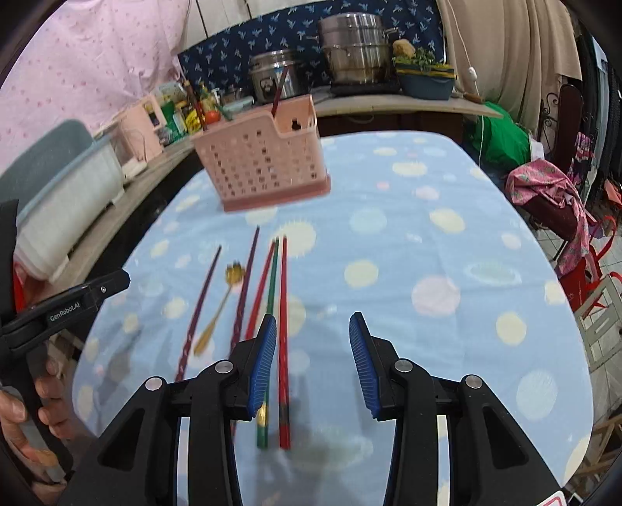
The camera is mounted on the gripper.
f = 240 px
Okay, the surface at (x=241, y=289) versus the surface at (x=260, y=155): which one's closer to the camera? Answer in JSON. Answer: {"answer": "surface at (x=241, y=289)"}
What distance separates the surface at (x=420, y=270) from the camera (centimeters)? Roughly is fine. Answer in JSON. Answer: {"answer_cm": 23}
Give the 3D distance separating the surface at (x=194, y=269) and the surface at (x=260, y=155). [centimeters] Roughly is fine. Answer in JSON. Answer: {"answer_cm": 18}
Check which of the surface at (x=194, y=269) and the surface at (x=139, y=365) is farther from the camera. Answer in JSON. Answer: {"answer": "surface at (x=194, y=269)"}
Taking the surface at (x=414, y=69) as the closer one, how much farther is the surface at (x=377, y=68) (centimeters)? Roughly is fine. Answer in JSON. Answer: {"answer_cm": 12}
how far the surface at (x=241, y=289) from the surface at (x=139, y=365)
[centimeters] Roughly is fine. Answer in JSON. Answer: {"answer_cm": 17}
